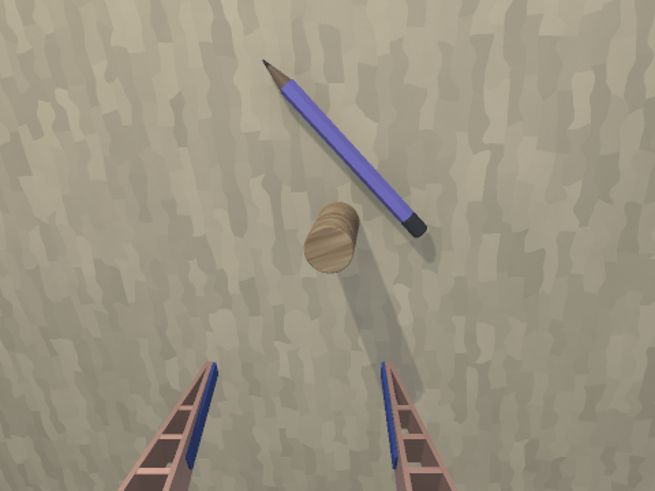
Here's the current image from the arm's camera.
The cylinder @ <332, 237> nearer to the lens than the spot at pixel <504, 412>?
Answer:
Yes.
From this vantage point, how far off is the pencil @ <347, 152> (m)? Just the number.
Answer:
0.247
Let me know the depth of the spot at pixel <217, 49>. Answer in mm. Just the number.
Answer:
247
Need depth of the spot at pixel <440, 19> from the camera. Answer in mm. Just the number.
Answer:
228
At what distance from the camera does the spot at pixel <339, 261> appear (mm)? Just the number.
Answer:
223
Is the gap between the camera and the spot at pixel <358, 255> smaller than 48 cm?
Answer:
Yes.
